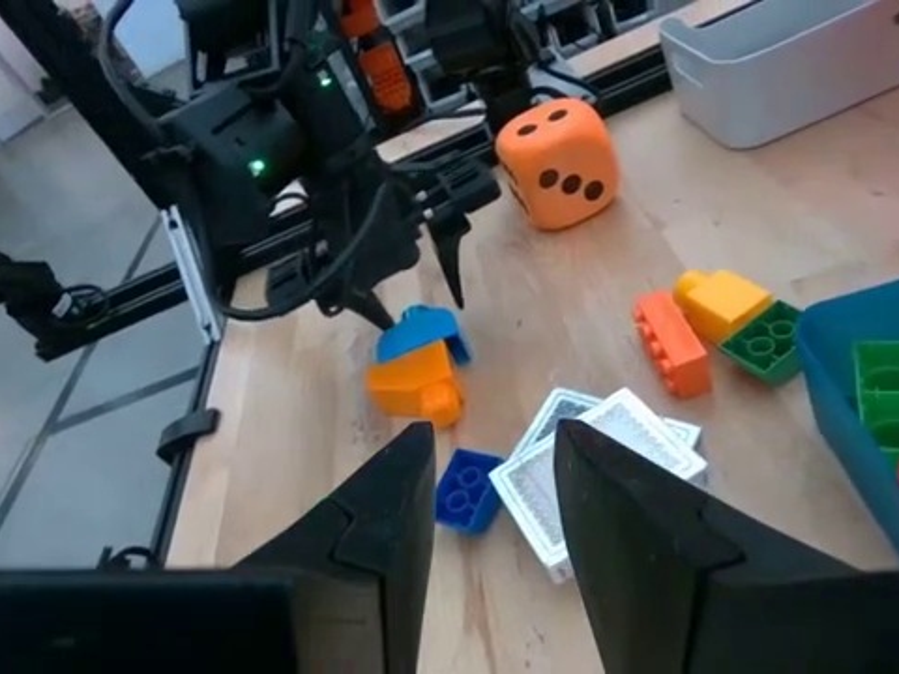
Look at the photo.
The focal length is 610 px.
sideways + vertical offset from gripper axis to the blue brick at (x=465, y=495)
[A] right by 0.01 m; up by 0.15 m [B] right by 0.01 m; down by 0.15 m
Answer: [B] right by 0.01 m; down by 0.15 m
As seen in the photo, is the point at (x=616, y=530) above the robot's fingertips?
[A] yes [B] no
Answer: [B] no
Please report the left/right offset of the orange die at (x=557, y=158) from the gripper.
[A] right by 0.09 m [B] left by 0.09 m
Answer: [A] right by 0.09 m
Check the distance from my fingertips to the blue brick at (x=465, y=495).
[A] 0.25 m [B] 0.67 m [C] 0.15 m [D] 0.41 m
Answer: [A] 0.25 m
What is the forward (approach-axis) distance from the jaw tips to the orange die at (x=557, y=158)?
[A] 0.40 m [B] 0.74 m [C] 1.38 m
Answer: [A] 0.40 m
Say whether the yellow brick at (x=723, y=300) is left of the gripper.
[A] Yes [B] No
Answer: [B] No
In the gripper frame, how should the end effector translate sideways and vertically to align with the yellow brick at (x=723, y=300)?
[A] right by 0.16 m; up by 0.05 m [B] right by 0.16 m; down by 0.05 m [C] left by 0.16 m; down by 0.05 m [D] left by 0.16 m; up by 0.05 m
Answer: [B] right by 0.16 m; down by 0.05 m
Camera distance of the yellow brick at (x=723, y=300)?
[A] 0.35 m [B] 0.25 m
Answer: [A] 0.35 m
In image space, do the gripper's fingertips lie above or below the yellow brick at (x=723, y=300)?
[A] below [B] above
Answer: [A] below
